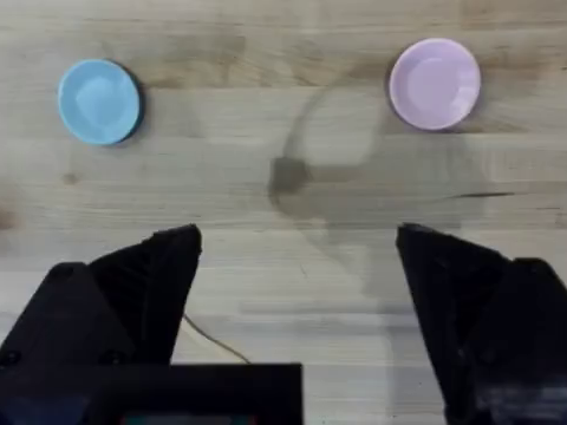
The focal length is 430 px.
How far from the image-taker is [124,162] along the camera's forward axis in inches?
16.91

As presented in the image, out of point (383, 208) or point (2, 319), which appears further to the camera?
point (2, 319)

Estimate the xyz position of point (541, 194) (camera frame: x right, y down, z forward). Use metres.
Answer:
(0.244, -0.017, 0.400)

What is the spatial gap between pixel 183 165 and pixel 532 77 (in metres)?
0.334

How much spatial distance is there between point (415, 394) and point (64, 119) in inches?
17.55

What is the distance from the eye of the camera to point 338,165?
41.2cm

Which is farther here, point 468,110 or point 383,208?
point 383,208

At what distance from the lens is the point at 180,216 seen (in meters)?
0.435

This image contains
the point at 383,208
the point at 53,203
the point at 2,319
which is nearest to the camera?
the point at 383,208

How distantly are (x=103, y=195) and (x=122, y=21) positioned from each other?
0.548 feet

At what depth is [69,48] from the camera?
41.3cm

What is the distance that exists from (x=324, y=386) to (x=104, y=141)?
333mm

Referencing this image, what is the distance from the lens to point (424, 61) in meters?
0.382

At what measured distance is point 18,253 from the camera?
0.458 meters

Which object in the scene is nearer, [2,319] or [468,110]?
[468,110]

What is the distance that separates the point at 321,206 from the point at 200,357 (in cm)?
20.7

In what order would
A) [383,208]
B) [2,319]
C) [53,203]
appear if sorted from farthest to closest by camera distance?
1. [2,319]
2. [53,203]
3. [383,208]

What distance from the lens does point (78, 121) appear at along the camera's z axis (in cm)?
41.8

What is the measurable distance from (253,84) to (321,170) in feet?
0.340

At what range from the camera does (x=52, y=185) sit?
1.446 feet

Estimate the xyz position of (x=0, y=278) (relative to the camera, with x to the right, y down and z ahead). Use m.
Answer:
(-0.299, 0.069, 0.466)

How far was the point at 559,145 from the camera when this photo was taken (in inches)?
15.38

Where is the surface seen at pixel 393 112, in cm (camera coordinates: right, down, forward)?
(10.3, -9.3, 39.8)
